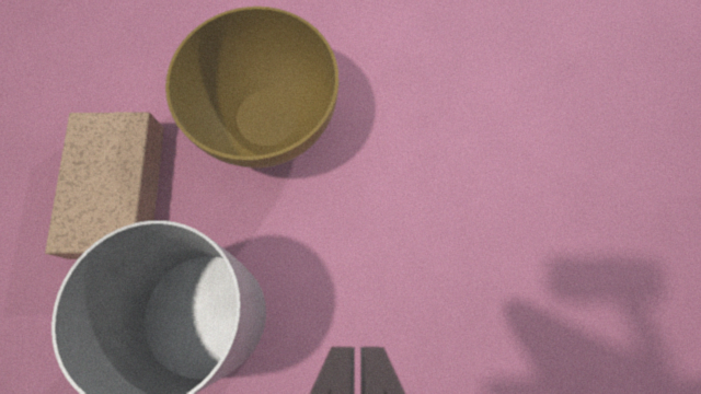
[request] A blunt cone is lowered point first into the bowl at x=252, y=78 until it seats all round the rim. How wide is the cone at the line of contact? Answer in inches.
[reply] 4.2
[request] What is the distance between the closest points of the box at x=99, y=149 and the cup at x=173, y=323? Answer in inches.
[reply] 0.6
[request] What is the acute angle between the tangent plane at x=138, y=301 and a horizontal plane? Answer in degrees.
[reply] 86
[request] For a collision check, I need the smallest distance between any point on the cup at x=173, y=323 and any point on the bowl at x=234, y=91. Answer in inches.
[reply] 2.0
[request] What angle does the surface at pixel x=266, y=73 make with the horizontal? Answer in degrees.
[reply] 41
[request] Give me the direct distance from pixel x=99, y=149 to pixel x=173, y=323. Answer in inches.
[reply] 5.1
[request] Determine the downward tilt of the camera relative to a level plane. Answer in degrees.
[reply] 74
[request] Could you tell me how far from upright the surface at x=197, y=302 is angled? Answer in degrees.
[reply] 90
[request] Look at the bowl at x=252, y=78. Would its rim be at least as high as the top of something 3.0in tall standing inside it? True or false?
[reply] false
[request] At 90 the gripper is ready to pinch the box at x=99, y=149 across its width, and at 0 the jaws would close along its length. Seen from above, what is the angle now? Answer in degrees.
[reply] 89
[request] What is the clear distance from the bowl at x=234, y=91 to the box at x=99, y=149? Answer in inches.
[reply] 1.1
